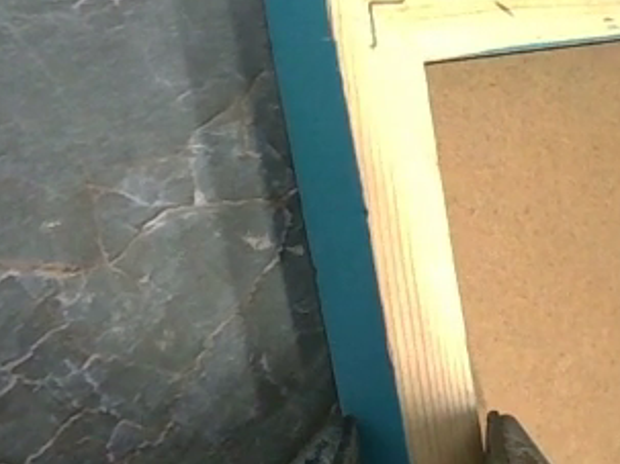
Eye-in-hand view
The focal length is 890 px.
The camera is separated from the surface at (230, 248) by 141 millimeters.
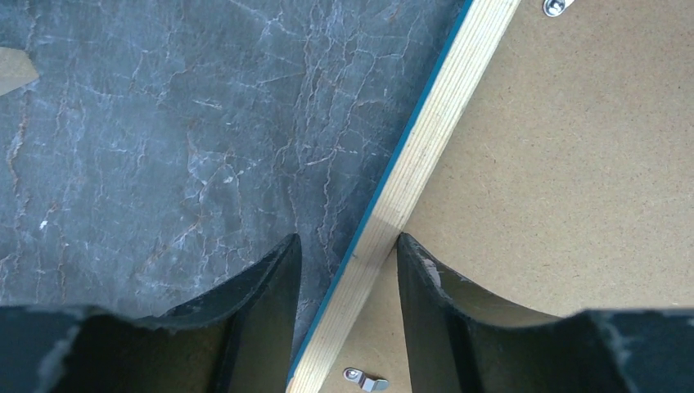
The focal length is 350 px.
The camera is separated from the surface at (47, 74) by 149 millimeters.
